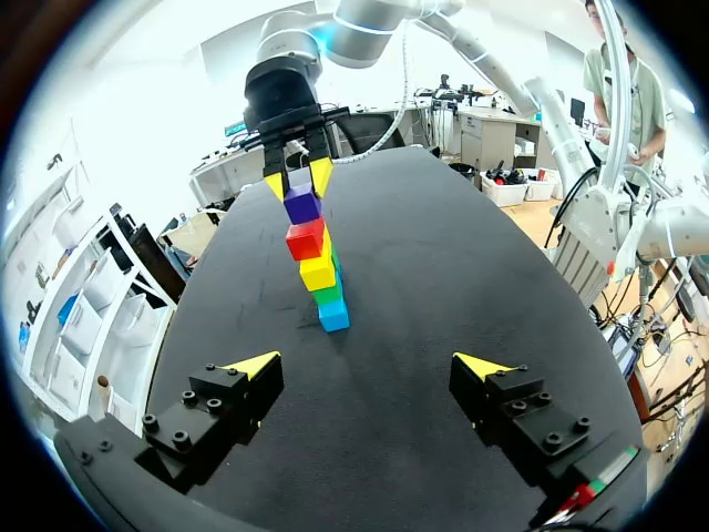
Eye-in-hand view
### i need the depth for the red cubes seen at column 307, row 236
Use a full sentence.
The red cubes seen at column 307, row 236 sits 8.8 inches from the camera.

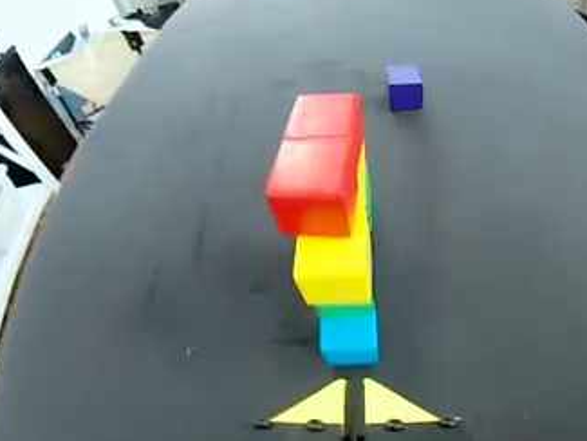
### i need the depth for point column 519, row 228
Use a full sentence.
Point column 519, row 228 sits 9.3 inches from the camera.

